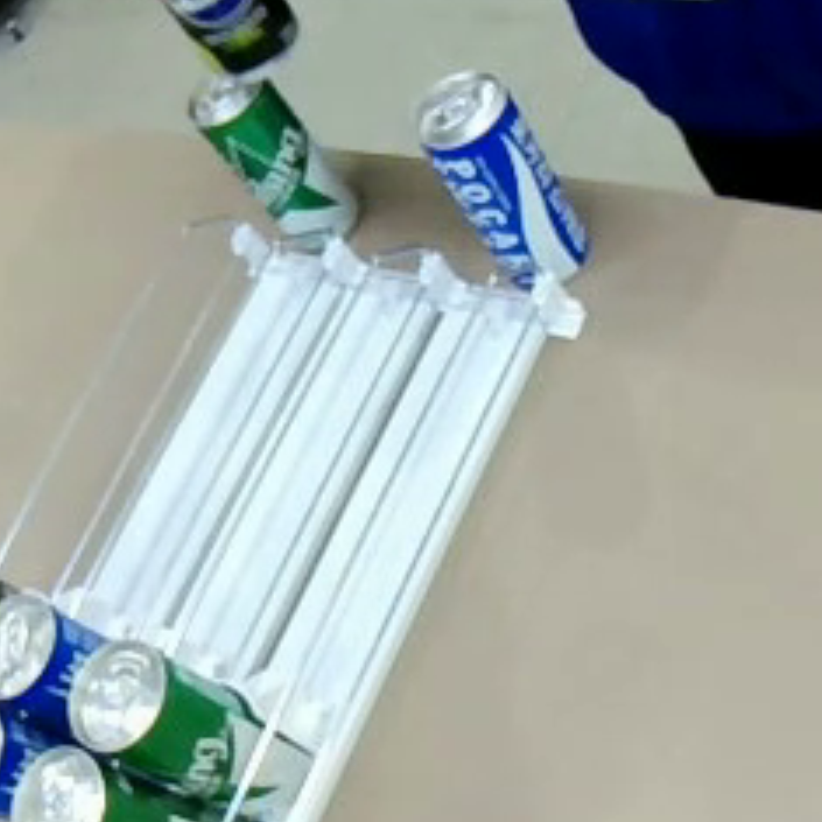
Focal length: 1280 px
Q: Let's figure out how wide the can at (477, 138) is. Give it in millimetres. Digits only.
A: 52
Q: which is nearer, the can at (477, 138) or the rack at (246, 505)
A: can
